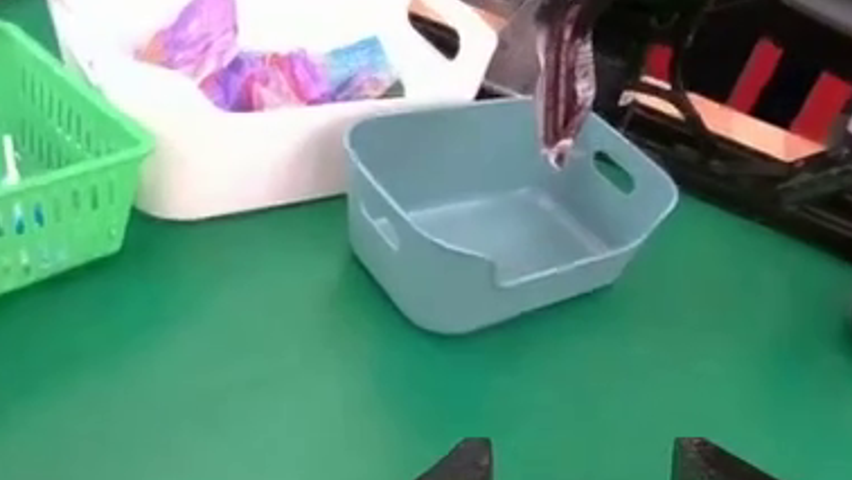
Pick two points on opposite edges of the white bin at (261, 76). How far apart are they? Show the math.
Real span ≈ 19.0 cm
Edge pixels: (89, 76), (481, 76)
Span in the image = 481 - 89 = 392 px
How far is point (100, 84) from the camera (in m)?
0.300
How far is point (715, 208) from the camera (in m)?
0.481
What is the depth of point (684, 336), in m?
0.379
